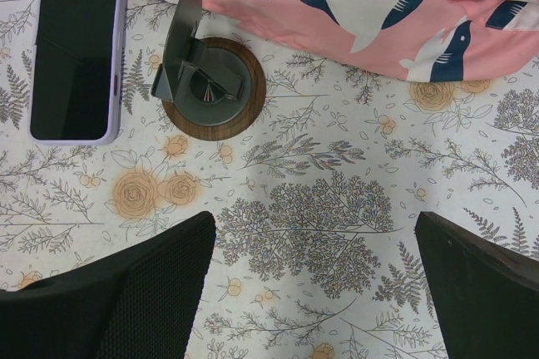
Operator: whats the distance to the cloth at pixel x=425, y=27 from the gripper fingers
Give it in mm.
Robot: 201 millimetres in a straight line.
Operator: Check the distance from my fingertips to the phone stand at pixel x=210, y=78. Give it in mm.
Robot: 170 millimetres from the fingertips.
